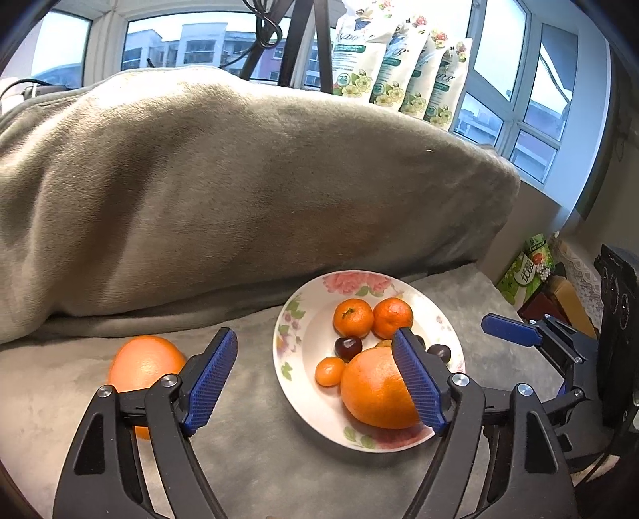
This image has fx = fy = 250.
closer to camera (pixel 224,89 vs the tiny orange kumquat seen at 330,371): Pixel 224,89.
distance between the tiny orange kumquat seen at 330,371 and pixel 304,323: 50 millimeters.
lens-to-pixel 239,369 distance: 183 millimeters.
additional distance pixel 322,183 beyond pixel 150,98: 69 millimeters.
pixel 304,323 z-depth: 209 millimeters.
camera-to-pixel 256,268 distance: 191 millimeters.
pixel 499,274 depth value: 582 millimeters.
